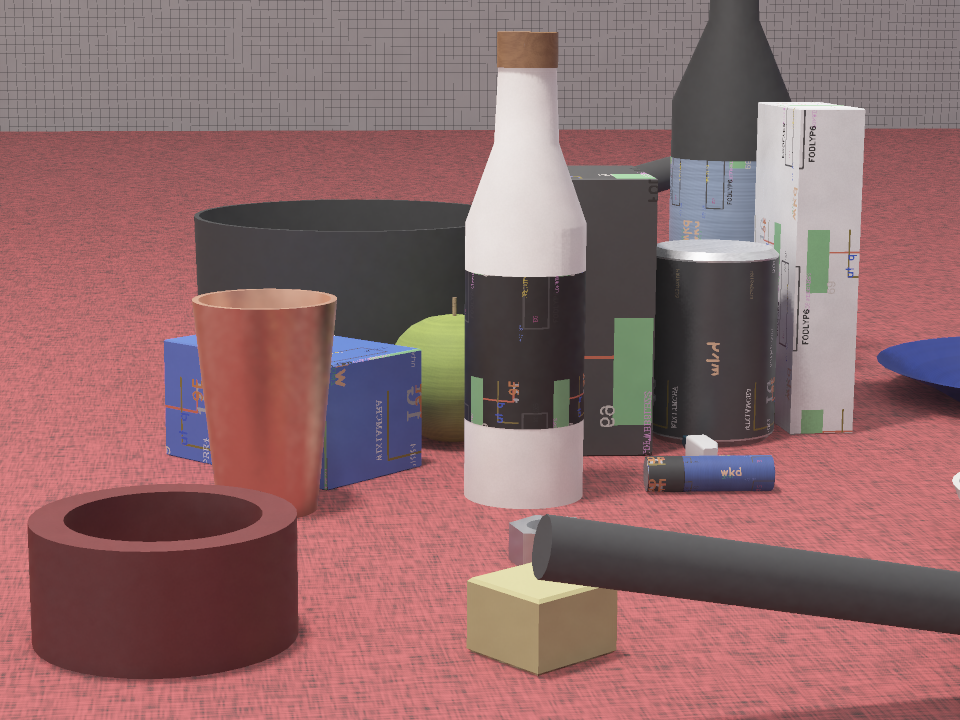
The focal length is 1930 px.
In this picture, how far from the camera is the plug at pixel (699, 445) (centimeters)? A rough figure will do.

104 centimetres

Between the bottle at pixel (525, 297) and the box at pixel (812, 255), which is nearer the lens?

the bottle

From where the camera sits, does the spot at (585, 68) lie nearer than the spot at (352, 325)?

no

